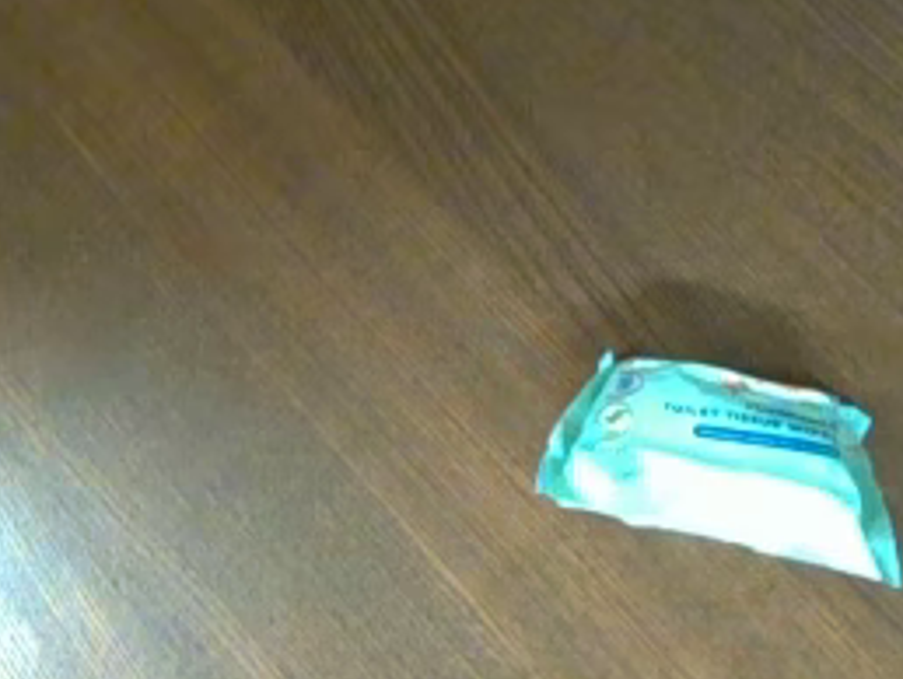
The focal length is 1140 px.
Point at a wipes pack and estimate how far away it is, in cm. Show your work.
Location: (722, 463)
Endpoints: (560, 418), (880, 495)
Span in the image = sqrt((880 - 560)^2 + (495 - 418)^2) = 329 px
Physical span ≈ 11.3 cm
Distance from the camera = focal length * physical span / span in the image = 1140 * 11.3 / 329 = 39.2 cm
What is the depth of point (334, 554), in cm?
44.0
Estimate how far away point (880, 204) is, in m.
0.459
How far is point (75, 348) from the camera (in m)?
0.475
